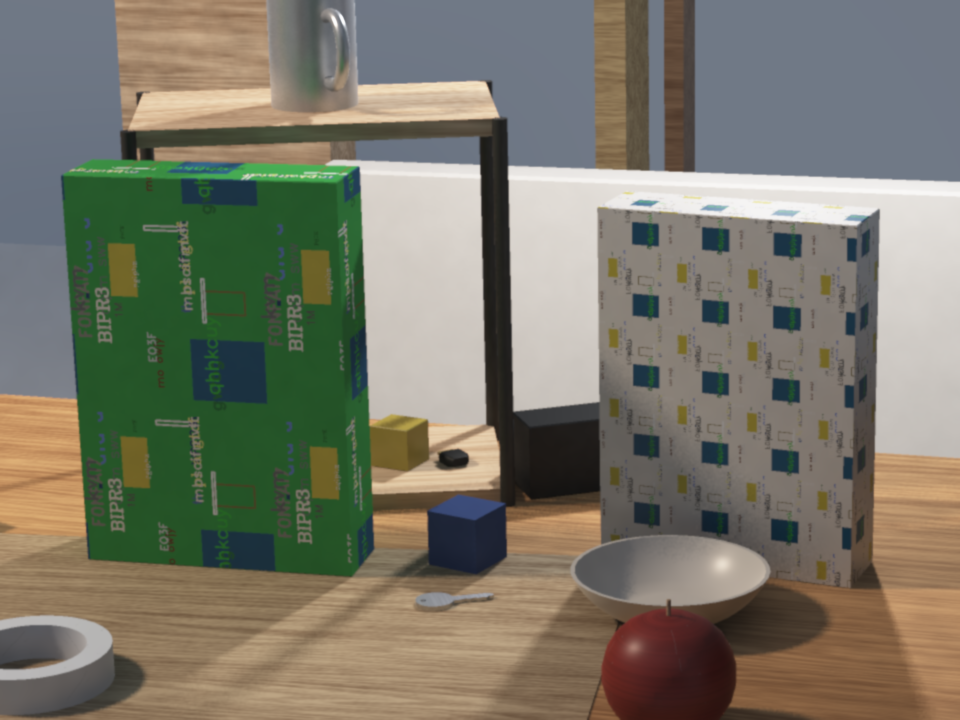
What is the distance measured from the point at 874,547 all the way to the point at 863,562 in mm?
56

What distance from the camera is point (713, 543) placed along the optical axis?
69.01 inches

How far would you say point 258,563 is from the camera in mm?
1808

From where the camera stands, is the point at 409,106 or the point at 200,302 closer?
the point at 200,302

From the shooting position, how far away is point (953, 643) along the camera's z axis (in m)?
1.651

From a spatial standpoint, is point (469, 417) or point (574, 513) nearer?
point (574, 513)

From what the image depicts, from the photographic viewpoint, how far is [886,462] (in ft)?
6.624

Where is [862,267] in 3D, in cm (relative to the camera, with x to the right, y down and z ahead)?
(26.2, -6.3, 170.1)

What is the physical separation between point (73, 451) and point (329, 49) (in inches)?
17.33

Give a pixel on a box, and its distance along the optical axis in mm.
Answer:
(221, 363), 1772 mm

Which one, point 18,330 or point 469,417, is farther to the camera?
point 18,330

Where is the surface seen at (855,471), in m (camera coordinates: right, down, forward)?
(0.262, 0.078, 1.734)

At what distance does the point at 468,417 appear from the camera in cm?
309.9

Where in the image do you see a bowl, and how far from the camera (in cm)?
[670,576], 175.1 cm

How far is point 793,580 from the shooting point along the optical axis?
176.7 cm

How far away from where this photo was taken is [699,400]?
5.777 feet

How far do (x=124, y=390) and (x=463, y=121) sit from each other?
322 mm

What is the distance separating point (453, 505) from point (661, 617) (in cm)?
33.8

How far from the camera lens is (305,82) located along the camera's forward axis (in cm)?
189.4
